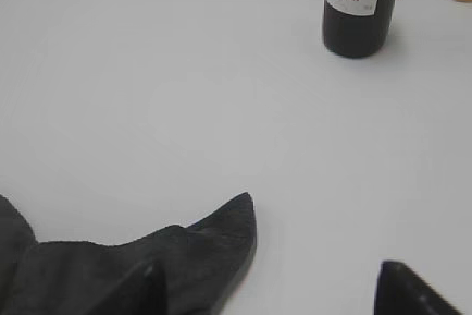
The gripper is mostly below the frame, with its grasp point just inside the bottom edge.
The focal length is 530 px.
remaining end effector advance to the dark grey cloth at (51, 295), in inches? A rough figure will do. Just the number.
6

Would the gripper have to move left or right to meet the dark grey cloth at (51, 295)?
left

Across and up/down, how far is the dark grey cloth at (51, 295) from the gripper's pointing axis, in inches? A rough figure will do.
5 to the left, then 4 down

